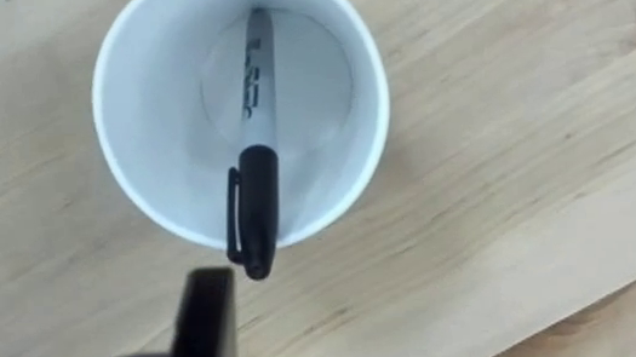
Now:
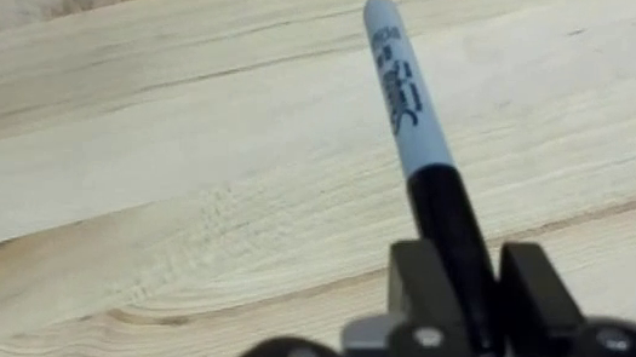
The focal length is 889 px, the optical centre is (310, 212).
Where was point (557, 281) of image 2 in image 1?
on the gripper
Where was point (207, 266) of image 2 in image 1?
out of view
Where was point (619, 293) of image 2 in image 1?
out of view
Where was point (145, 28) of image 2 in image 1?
out of view
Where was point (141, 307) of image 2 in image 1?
out of view
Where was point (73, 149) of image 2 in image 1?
out of view
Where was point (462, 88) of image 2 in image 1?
out of view
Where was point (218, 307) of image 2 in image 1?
out of view
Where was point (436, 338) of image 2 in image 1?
on the gripper
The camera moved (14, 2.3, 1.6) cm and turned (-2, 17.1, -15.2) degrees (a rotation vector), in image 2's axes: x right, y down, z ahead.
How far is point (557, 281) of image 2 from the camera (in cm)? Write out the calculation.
In image 1: it moves with the camera, so can't triangulate
Depth by eye ≈ 14.9 cm
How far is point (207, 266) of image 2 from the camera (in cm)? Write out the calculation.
In image 1: out of view, so can't triangulate
Depth by eye ≈ 40.0 cm
